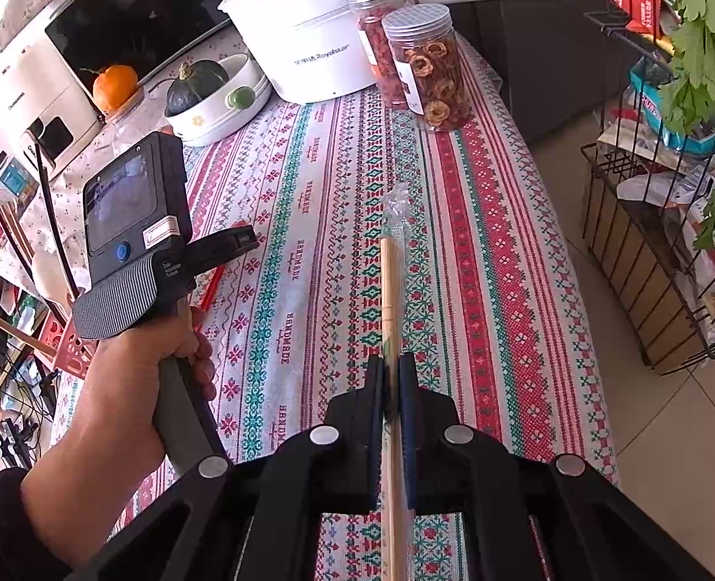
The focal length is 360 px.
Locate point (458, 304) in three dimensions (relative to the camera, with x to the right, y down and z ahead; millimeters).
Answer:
(66, 10, 228)

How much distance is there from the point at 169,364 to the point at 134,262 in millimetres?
60

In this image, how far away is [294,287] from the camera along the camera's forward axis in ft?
0.940

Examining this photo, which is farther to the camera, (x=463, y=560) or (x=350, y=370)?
(x=350, y=370)

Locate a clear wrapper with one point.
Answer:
(390, 290)

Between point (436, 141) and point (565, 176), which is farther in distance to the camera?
point (565, 176)

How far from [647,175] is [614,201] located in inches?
2.67

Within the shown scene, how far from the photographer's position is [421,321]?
0.232 metres

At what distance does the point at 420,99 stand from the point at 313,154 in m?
0.132

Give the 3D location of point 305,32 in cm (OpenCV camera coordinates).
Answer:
(-6.3, -27.3, 30.7)

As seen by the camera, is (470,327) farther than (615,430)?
No

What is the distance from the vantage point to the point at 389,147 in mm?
330

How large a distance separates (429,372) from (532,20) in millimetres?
560

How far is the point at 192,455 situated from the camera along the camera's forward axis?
0.546 ft

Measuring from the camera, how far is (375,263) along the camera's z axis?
26.8 cm

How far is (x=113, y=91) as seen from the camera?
39.7cm

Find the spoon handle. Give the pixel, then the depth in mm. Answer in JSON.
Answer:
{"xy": [212, 290], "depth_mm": 321}

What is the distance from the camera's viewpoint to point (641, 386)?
0.388m

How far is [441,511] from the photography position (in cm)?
6.5
